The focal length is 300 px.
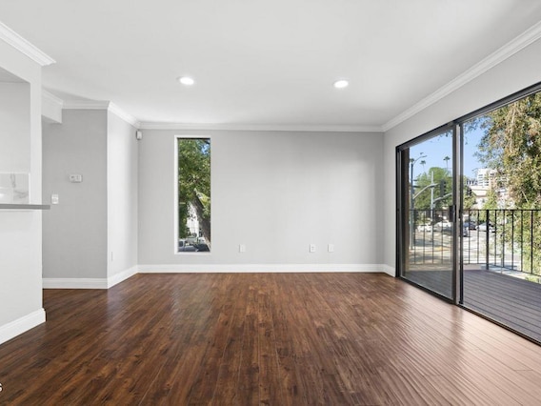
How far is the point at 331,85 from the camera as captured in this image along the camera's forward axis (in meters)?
3.49

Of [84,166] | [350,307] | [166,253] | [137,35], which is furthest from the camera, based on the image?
[166,253]

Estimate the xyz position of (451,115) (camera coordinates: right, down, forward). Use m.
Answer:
(2.10, -1.01, 3.49)

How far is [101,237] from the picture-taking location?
13.3ft

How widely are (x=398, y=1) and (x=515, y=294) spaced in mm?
3747

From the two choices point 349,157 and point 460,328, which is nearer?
point 460,328

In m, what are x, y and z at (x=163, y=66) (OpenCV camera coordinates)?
(-1.09, -1.38, 3.00)

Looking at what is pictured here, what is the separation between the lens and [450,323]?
289cm

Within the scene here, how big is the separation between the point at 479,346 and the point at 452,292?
120cm

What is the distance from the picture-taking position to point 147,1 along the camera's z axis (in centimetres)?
205

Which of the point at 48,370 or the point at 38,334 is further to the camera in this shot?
the point at 38,334

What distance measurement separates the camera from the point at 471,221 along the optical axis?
423 centimetres

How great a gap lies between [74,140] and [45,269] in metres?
1.80

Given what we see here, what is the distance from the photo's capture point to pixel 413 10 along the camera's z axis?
2.16 metres

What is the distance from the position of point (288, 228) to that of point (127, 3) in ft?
12.6

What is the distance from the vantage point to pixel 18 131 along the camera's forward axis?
2.65 metres

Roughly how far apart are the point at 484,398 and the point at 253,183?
4.03m

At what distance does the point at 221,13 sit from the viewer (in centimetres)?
218

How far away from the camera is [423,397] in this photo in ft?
5.63

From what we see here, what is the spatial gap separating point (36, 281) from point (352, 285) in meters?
3.74

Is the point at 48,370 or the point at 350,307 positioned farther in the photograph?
the point at 350,307

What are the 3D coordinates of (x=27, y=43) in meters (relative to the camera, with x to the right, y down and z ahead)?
(-2.12, -1.39, 2.57)

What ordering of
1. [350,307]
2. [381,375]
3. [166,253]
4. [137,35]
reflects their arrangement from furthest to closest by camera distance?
[166,253] > [350,307] > [137,35] > [381,375]
